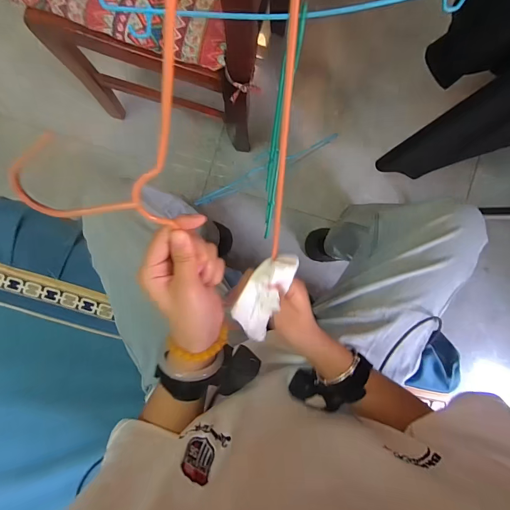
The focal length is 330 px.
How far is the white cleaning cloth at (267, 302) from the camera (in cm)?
32.3
